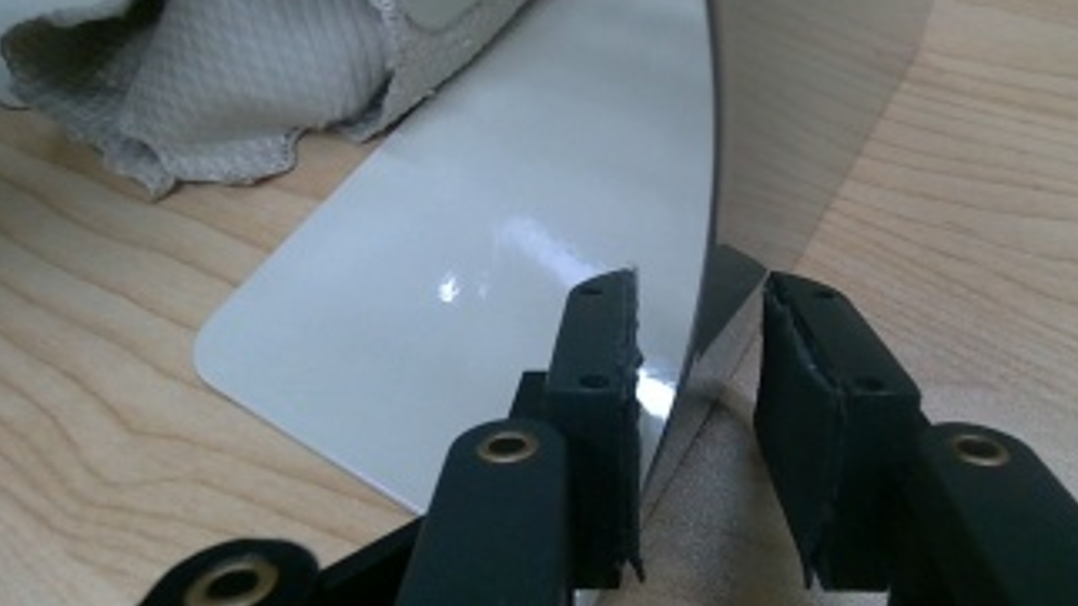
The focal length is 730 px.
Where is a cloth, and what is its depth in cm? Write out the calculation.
Position in the image: (256, 48)
Edges: (5, 53), (477, 53)
Span in the image = 477 - 5 = 472 px
Real span ≈ 9.7 cm
Depth = focal length × real span / span in the image = 730 × 9.7 / 472 = 15.0 cm
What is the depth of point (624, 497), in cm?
7.5
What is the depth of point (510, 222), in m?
0.138
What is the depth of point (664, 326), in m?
0.123
